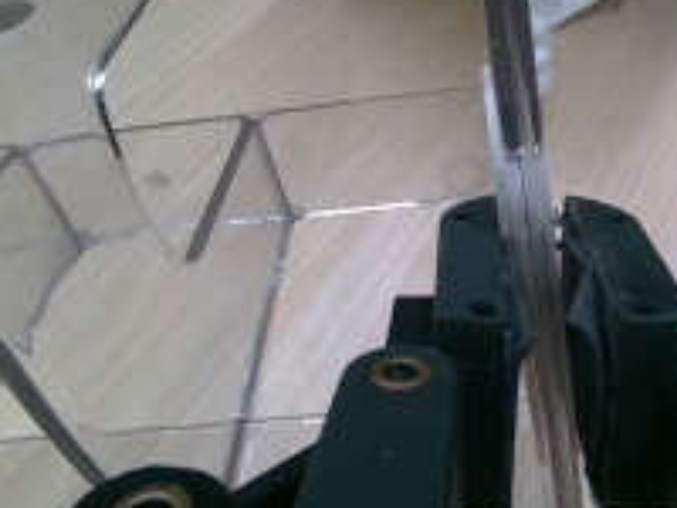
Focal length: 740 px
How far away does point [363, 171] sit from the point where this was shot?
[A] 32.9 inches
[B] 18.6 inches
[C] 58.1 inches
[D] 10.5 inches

D

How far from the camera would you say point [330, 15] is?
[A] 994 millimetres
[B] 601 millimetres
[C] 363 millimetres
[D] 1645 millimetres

C

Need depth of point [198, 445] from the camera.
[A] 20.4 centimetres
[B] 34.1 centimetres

A

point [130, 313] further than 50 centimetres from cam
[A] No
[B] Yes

A

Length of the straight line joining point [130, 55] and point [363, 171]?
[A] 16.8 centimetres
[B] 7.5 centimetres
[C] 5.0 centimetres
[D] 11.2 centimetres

A

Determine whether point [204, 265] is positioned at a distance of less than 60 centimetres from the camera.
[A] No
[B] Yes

B

